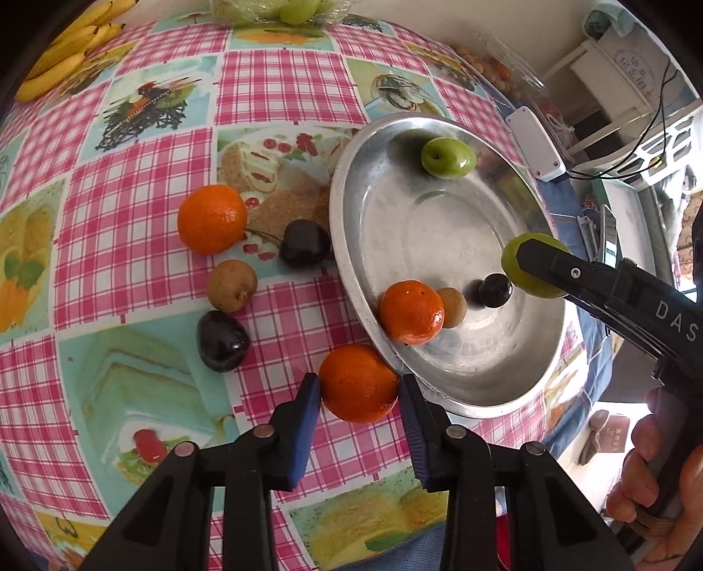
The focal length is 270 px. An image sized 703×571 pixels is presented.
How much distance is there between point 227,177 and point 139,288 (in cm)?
8.6

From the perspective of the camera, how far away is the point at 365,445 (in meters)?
0.15

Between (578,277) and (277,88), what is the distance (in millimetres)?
251

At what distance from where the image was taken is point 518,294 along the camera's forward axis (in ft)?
0.72

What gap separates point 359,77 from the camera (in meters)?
0.20

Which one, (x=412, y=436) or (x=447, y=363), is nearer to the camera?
(x=412, y=436)

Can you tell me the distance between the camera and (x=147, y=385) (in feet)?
0.36

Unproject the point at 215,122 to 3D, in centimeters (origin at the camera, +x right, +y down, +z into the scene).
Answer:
(-10.2, -13.7, 14.2)

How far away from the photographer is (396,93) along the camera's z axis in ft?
0.69

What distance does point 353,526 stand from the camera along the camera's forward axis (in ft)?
0.43

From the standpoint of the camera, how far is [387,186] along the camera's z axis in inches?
7.12

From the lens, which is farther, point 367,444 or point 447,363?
point 447,363

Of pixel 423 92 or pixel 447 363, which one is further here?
pixel 423 92

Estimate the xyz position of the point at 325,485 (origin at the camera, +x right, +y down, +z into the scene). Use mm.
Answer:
(-18, 104, 135)

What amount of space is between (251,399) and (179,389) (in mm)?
41

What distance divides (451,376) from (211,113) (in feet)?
0.86

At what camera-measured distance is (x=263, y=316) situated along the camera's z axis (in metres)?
0.14
